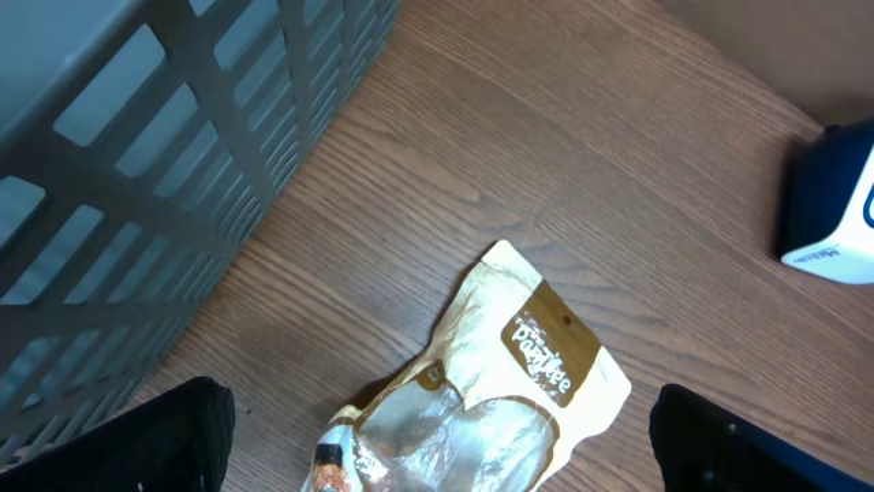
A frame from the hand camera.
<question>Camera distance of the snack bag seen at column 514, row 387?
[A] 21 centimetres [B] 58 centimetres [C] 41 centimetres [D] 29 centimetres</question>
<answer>D</answer>
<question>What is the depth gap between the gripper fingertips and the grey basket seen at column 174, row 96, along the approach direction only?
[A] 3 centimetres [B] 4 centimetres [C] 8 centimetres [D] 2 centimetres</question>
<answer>B</answer>
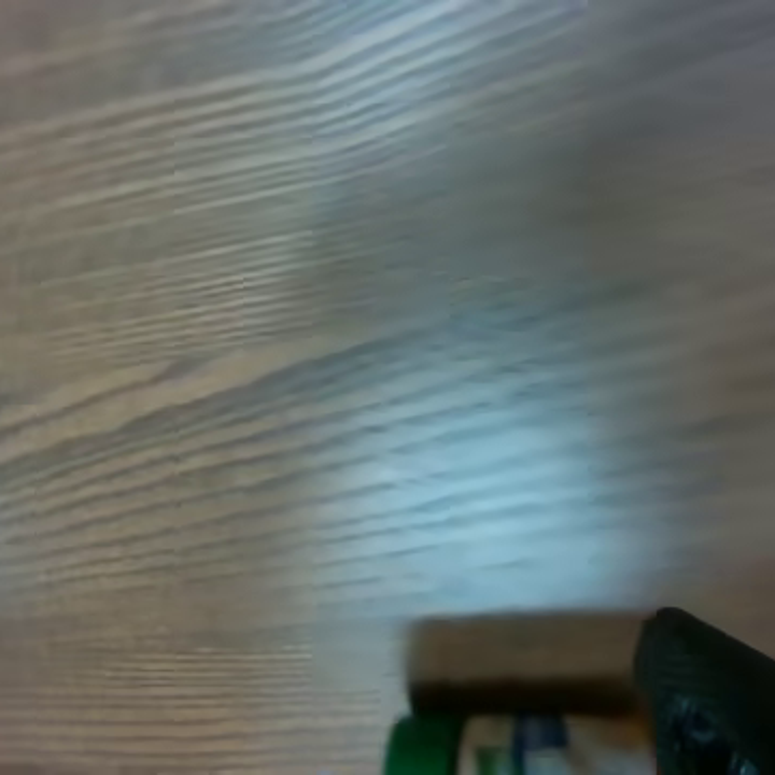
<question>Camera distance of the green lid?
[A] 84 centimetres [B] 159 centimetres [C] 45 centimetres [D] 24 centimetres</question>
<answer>D</answer>
